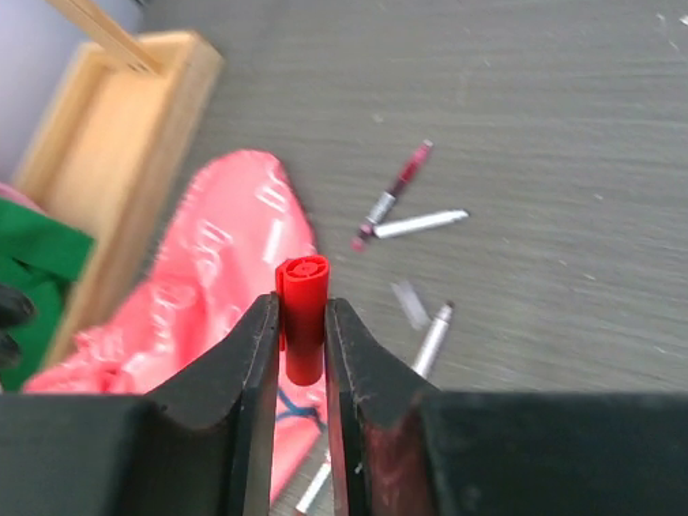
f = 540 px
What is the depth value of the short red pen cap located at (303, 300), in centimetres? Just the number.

13.4

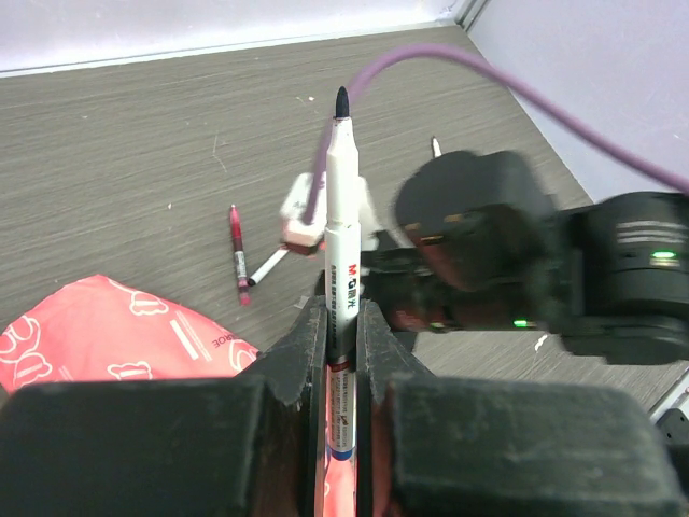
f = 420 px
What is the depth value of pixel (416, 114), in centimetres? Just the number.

65.9

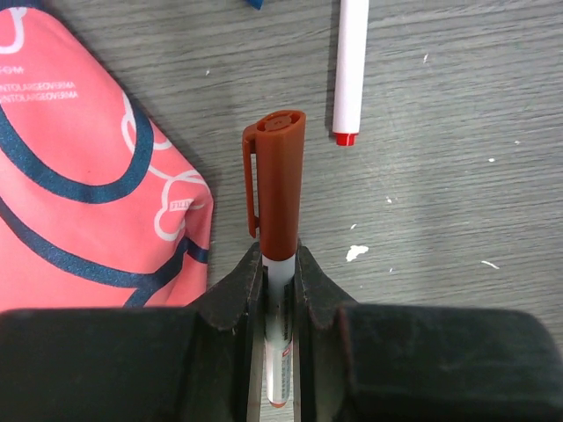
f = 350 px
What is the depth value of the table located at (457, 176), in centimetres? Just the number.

14.3

